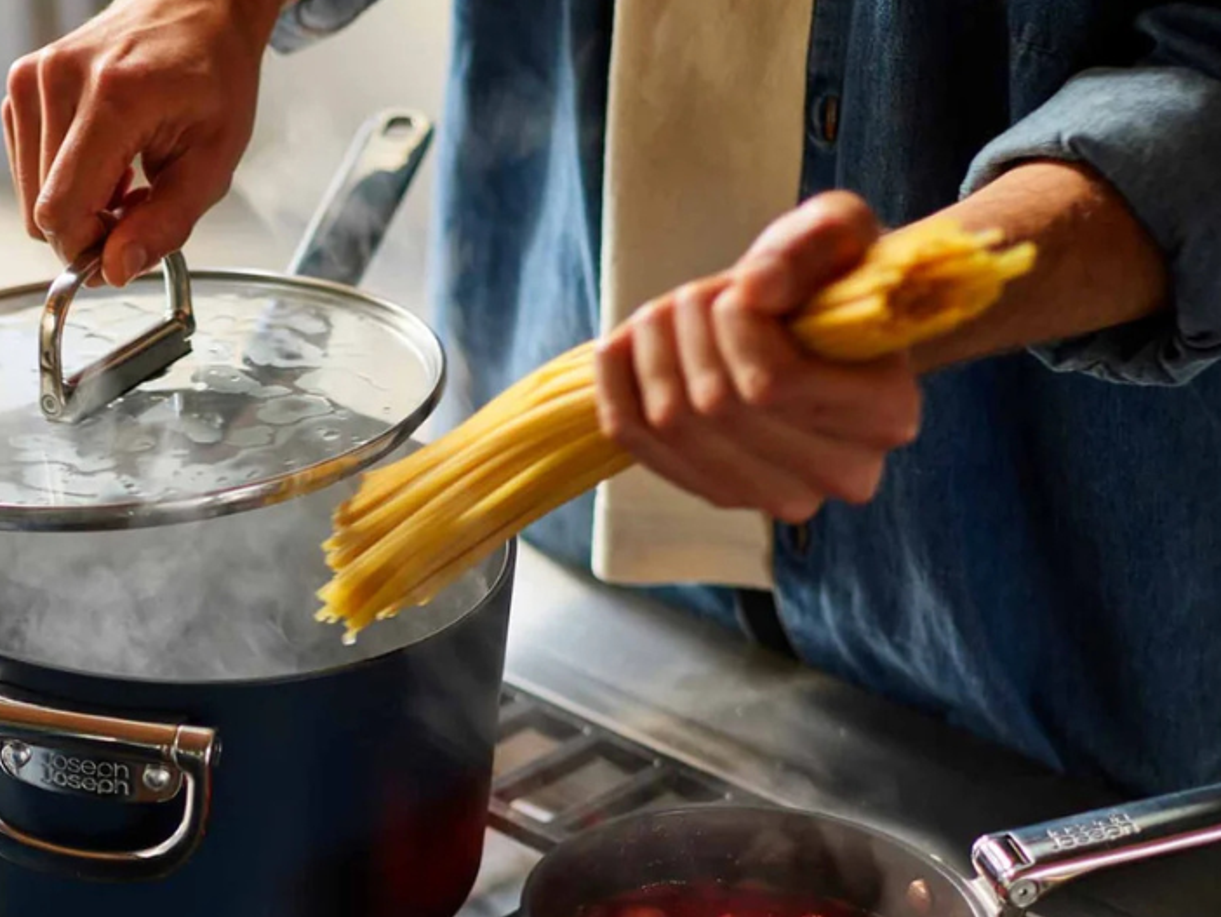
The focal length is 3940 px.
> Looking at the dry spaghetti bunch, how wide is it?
0.04m
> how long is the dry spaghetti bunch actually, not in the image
0.24m
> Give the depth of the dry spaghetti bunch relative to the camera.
1.24m
